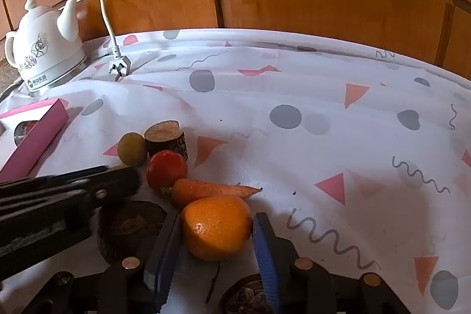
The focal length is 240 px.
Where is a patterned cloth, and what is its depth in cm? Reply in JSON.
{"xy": [391, 166], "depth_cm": 15.9}
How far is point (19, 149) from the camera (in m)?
0.175
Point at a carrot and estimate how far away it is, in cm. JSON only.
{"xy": [186, 191], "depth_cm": 14.5}
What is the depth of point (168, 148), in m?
0.171
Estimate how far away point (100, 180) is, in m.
0.120
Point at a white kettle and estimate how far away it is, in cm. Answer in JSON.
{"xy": [45, 49], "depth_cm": 31.0}
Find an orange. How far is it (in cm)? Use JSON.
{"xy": [216, 224], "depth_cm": 11.1}
